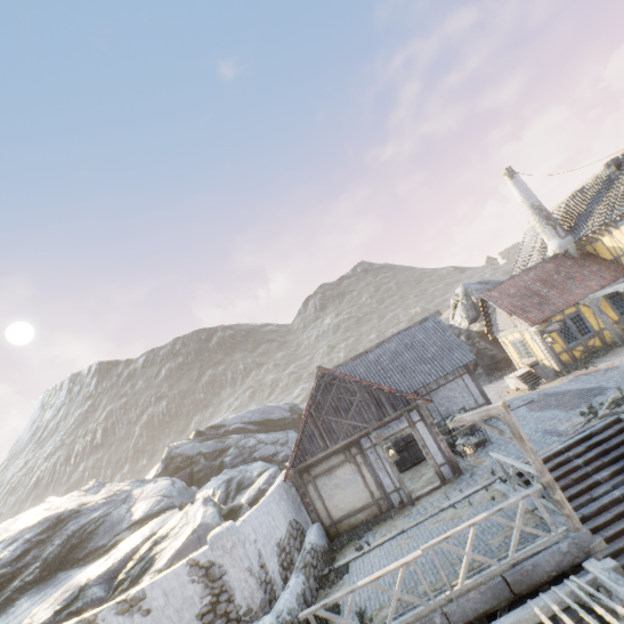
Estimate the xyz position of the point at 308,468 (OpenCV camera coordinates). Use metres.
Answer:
(-0.16, 6.08, 14.14)

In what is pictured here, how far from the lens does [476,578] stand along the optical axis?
7.82m

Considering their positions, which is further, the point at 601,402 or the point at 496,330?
the point at 496,330

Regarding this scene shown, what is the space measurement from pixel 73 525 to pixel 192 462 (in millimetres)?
10409

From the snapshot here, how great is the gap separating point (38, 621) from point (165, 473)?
17.8m

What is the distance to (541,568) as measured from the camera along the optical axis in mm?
7742

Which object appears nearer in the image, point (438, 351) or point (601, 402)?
point (601, 402)

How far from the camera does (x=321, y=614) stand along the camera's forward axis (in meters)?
7.84

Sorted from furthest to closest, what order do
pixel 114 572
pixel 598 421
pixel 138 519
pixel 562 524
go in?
pixel 138 519, pixel 114 572, pixel 598 421, pixel 562 524

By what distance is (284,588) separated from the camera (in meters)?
10.4

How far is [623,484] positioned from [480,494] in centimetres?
376

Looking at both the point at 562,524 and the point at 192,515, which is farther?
the point at 192,515

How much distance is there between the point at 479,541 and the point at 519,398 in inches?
478

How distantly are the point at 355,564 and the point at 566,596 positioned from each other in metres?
6.20

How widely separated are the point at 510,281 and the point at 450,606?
19.4 metres

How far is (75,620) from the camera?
30.5 ft

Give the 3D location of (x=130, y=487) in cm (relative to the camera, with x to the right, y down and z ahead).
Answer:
(-1218, 1181, 2417)

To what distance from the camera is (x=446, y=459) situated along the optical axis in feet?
45.7

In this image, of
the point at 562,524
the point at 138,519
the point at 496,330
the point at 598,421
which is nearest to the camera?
the point at 562,524

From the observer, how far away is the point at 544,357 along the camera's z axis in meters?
20.3

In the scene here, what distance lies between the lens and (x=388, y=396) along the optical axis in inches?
562

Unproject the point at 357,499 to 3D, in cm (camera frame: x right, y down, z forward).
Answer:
(170, 710, 1383)

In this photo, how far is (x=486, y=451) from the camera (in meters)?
14.9
